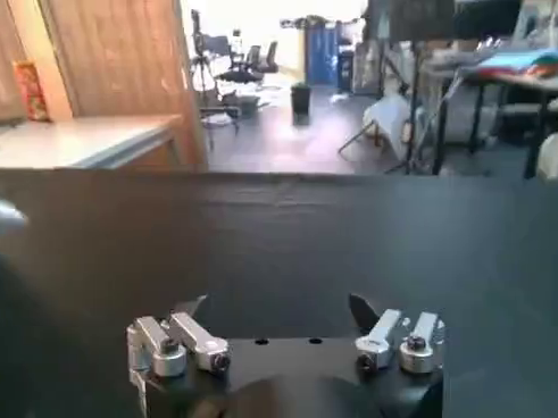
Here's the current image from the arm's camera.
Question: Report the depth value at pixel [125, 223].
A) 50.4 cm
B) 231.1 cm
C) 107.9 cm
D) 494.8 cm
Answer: A

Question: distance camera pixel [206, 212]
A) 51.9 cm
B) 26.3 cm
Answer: A

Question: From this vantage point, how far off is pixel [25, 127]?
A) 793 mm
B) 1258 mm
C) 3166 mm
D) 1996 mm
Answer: B

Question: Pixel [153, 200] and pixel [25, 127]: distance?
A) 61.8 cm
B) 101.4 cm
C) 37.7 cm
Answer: B

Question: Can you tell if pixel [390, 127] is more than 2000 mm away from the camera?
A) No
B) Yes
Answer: B

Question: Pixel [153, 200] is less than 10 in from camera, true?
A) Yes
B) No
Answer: B

